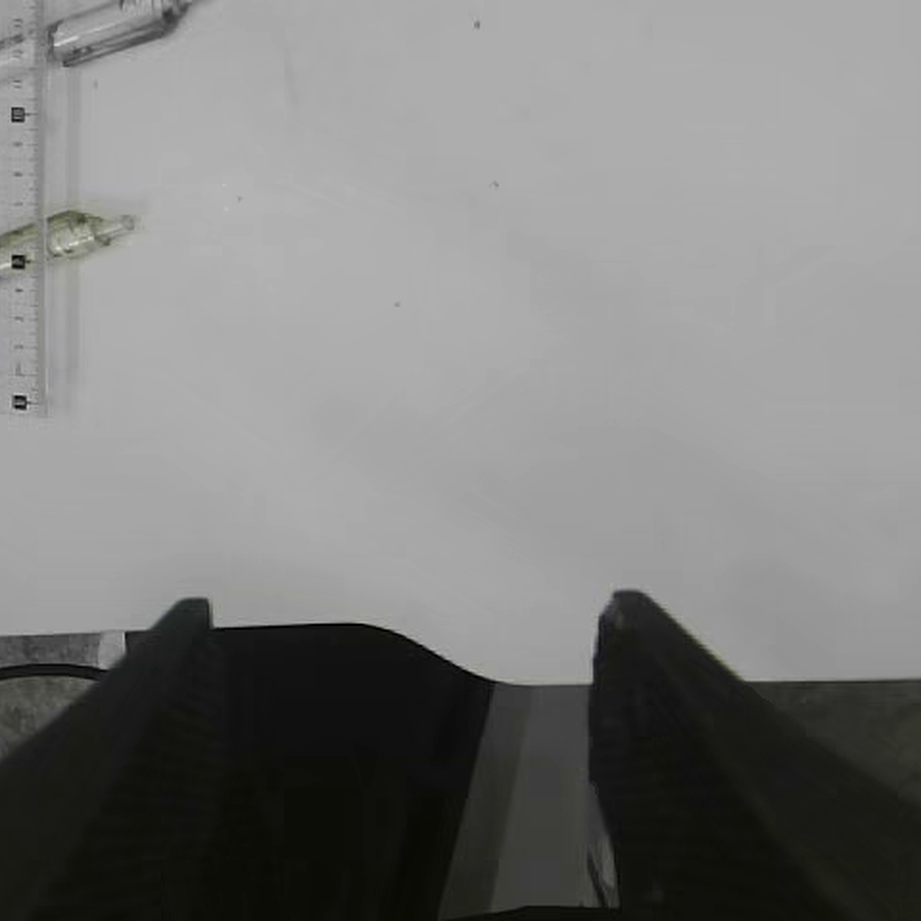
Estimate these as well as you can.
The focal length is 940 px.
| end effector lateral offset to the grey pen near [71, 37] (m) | left by 0.11 |
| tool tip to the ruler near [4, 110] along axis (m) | 0.25 |
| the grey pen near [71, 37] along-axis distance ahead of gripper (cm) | 25 |
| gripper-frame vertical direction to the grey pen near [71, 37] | up |
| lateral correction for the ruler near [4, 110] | left |
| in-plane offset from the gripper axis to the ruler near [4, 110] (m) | left by 0.13; up by 0.04 |
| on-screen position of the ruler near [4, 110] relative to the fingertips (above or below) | above |
